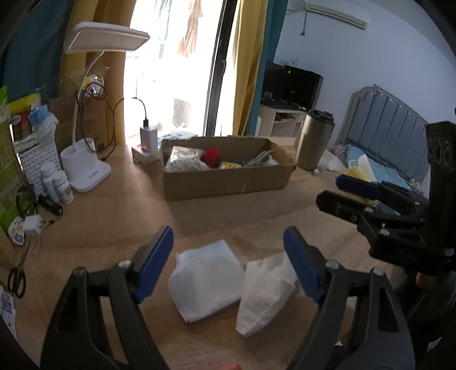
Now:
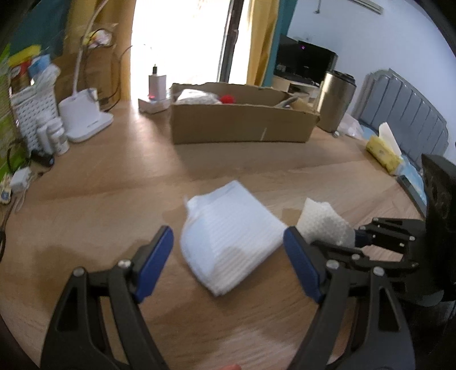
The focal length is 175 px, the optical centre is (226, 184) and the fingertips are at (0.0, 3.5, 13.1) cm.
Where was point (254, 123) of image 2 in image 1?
[235, 181]
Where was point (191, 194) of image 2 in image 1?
[182, 249]
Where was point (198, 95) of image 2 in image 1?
[185, 156]
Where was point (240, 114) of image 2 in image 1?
[222, 176]
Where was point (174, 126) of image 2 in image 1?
[166, 185]
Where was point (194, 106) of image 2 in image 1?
[183, 174]
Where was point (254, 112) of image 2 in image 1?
[234, 173]
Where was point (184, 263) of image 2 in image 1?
[170, 302]
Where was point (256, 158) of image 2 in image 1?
[237, 212]
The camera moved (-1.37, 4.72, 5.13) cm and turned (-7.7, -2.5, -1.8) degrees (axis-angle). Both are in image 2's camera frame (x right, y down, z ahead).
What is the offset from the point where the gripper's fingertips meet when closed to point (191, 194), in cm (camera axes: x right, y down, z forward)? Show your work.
Same point in image 1: (182, 249)
Lens distortion: too large to triangulate
Depth: about 19.1 cm
Right of the camera = (x - centre x) * depth / focal length = (191 - 226) * 19.1 / 175 = -3.8 cm
Down from the camera = (y - centre y) * depth / focal length = (194 - 184) * 19.1 / 175 = 1.1 cm
From the fingertips = (right, down, depth) - fingertips = (-3.8, 1.1, 19.1) - (0.0, 3.5, 13.1) = (-3.8, -2.4, 6.0) cm
Between the fingers? no
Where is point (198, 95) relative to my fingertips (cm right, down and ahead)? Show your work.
Same point in image 1: (185, 156)
Lens distortion: too large to triangulate
Depth: about 24.4 cm
Right of the camera: about -4.4 cm
Down from the camera: about -13.7 cm
From the fingertips = (right, down, depth) - fingertips = (-4.4, -13.7, 24.4) - (0.0, 3.5, 13.1) = (-4.4, -17.2, 11.3) cm
Between the fingers? no
